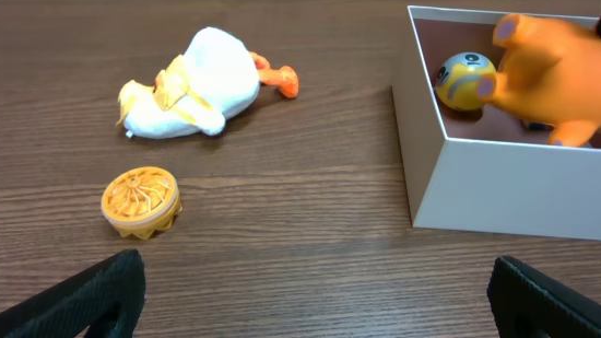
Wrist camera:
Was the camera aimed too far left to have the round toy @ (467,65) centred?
yes

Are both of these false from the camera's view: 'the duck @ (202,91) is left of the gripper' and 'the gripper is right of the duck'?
no

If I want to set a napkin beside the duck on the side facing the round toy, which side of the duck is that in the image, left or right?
right

